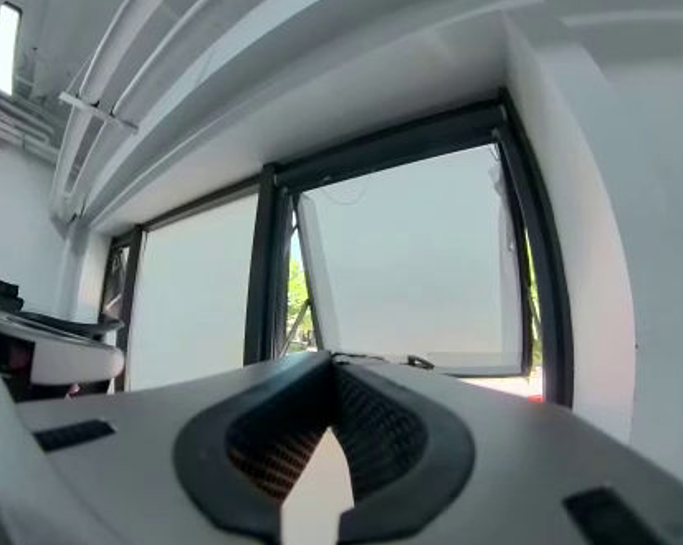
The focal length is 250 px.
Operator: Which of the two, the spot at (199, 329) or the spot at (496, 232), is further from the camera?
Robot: the spot at (199, 329)
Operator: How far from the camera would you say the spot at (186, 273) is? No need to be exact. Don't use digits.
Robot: fifty-six inches
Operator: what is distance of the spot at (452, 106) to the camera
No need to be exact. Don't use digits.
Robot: twenty-six inches
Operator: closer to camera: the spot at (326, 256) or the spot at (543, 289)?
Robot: the spot at (543, 289)
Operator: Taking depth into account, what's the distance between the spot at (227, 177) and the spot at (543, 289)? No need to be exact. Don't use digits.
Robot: fifty-one inches
